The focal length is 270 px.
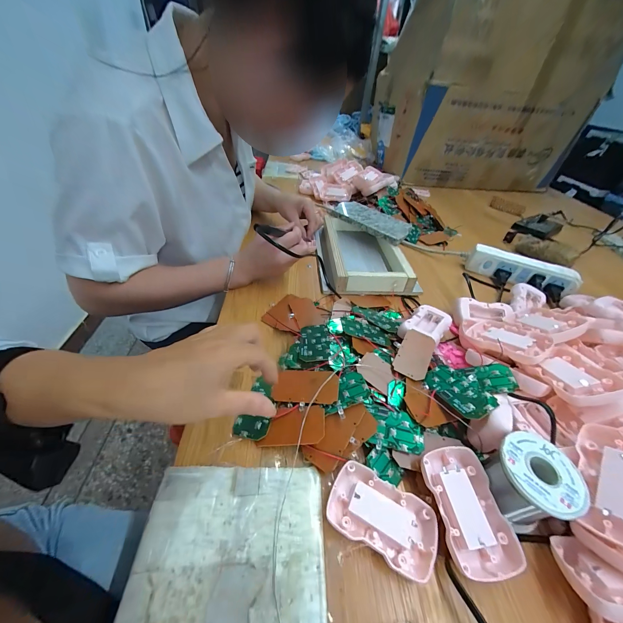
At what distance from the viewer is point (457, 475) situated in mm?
242

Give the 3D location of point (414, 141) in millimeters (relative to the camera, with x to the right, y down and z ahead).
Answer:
(376, -623, 977)

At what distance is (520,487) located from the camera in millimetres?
211

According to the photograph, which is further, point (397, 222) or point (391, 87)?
point (391, 87)

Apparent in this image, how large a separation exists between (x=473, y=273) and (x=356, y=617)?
573mm

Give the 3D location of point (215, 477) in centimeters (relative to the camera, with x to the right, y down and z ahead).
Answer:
(-8.7, 15.1, 24.3)

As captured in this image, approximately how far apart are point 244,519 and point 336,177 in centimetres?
85.6

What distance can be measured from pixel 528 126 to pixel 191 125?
3.725ft

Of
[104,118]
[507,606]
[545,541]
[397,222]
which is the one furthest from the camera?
[397,222]

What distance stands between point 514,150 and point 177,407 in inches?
51.78

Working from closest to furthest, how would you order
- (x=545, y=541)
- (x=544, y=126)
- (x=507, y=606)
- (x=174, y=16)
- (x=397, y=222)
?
(x=507, y=606) < (x=545, y=541) < (x=174, y=16) < (x=397, y=222) < (x=544, y=126)

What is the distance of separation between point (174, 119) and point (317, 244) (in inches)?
12.46

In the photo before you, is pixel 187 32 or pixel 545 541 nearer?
pixel 545 541

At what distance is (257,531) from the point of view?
0.218m

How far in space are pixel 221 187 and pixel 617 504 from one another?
1.928ft

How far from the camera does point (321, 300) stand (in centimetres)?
44.5

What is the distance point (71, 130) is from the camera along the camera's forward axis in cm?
31.7

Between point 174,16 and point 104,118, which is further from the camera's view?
point 174,16

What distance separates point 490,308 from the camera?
42.7 centimetres

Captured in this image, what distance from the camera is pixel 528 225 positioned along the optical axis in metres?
0.761

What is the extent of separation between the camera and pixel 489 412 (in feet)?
0.840

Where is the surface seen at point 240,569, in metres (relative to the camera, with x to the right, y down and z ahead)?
(-0.054, 0.194, 0.201)

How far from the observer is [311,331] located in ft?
1.198
